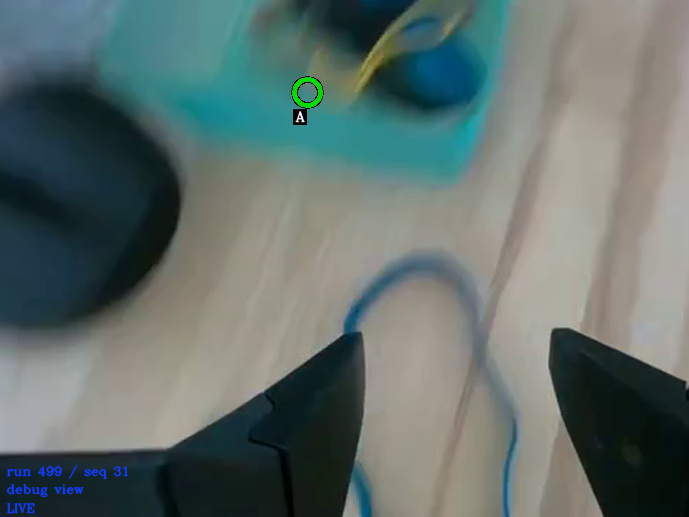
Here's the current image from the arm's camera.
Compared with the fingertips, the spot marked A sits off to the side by 0.072 m left.
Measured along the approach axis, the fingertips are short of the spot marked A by 0.192 m.
